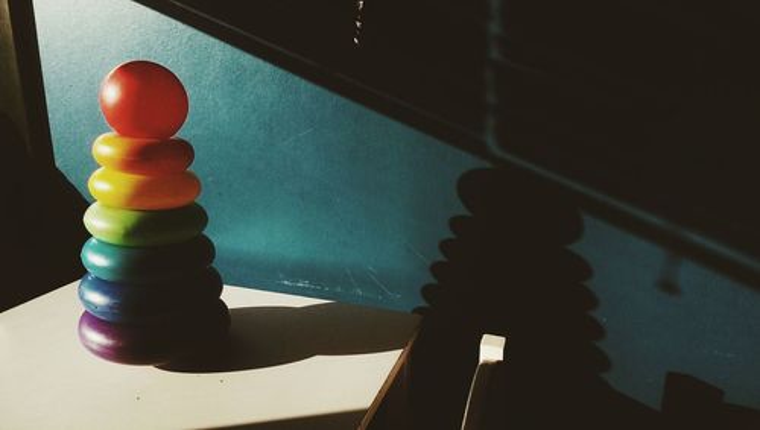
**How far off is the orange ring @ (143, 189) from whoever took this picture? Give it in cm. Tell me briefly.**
Measured from the camera, the orange ring @ (143, 189) is 60.0 cm away.

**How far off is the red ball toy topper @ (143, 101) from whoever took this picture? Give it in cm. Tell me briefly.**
Measured from the camera, the red ball toy topper @ (143, 101) is 58.9 cm away.

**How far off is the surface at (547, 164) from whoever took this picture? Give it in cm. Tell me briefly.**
Measured from the camera, the surface at (547, 164) is 69.2 cm away.

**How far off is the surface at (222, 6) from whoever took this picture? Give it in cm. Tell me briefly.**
Measured from the camera, the surface at (222, 6) is 75.9 cm away.

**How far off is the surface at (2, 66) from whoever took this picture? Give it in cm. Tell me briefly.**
Measured from the camera, the surface at (2, 66) is 84.7 cm away.

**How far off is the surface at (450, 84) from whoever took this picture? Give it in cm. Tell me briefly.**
Measured from the camera, the surface at (450, 84) is 71.1 cm away.

